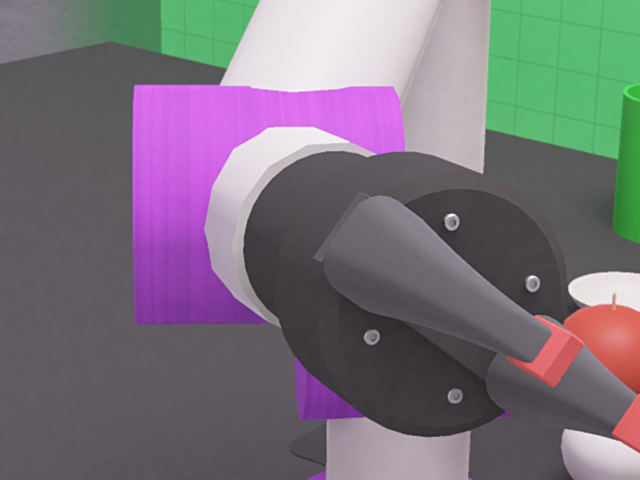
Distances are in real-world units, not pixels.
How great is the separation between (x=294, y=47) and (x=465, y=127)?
0.148m

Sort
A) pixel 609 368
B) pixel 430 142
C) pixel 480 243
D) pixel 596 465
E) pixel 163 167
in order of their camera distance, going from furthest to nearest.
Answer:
1. pixel 609 368
2. pixel 596 465
3. pixel 430 142
4. pixel 163 167
5. pixel 480 243

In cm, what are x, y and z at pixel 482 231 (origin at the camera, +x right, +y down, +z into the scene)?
(4.8, -0.3, 54.7)

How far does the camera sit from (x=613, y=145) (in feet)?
5.811

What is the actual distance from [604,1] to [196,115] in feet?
3.688

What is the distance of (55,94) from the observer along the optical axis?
184.0 centimetres

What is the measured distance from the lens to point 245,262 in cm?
63.1

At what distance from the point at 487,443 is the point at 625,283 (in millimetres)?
273

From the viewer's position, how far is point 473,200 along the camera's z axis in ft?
1.784

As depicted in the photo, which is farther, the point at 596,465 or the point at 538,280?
the point at 596,465

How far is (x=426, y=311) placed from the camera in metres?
0.489

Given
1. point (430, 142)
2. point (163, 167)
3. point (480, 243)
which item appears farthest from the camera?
point (430, 142)

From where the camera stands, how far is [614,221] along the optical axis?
1465mm

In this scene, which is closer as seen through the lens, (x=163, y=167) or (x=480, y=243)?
(x=480, y=243)

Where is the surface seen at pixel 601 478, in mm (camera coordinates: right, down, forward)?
(151, 128, 990)

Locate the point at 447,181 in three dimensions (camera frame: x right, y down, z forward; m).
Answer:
(0.037, -0.017, 0.542)

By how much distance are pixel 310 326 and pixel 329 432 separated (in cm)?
36.0

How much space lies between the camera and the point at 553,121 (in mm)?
1811

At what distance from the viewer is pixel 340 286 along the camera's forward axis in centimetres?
52.2

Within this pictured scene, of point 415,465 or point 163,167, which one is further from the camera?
point 415,465

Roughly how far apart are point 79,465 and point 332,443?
20.7 cm

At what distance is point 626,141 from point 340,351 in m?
0.929

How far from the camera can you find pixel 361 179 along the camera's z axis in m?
0.558
